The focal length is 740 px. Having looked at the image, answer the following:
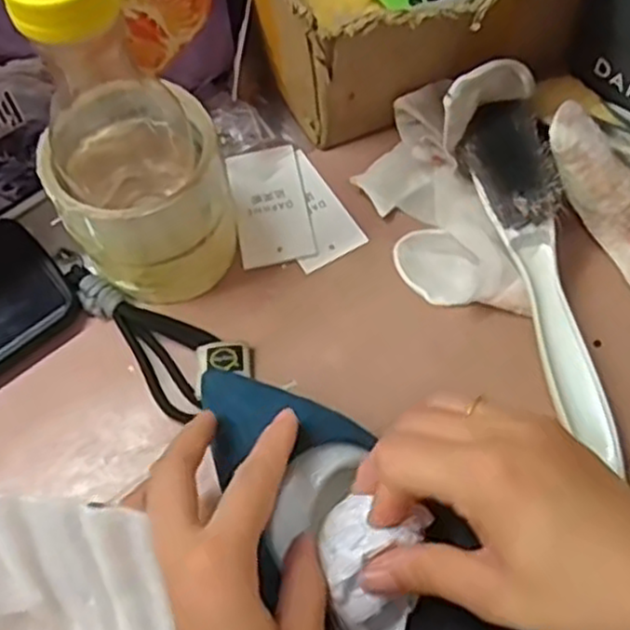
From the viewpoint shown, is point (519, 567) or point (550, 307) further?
point (550, 307)

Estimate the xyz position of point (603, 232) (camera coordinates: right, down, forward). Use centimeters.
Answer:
(16.2, -4.6, 41.1)

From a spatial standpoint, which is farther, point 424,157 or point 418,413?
point 424,157

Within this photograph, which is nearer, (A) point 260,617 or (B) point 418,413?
(A) point 260,617

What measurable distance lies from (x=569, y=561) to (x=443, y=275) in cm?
19.6

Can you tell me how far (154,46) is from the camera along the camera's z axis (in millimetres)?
422

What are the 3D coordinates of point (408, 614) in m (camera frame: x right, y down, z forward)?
(0.038, 0.120, 0.308)

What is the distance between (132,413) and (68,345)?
0.06 metres

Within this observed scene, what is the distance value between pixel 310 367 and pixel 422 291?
7.5 cm

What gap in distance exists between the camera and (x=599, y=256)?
1.368 feet

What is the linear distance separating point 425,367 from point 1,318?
22.7 centimetres

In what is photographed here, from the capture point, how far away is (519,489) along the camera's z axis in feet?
0.80

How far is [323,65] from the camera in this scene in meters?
0.40

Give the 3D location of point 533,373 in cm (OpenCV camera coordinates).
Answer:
(11.2, 3.0, 38.1)

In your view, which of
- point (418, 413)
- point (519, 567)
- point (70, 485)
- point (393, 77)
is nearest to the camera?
point (519, 567)

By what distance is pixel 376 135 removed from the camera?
1.519ft

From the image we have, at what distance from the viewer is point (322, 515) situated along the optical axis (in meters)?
0.32

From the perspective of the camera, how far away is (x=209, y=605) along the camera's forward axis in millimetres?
245

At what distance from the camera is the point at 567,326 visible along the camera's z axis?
0.38m

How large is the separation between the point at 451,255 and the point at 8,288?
0.24 metres

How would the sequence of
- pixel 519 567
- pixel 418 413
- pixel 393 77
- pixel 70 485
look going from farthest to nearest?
pixel 393 77 > pixel 70 485 > pixel 418 413 > pixel 519 567

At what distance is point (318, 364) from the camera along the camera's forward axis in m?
0.40

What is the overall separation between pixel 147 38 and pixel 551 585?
340mm
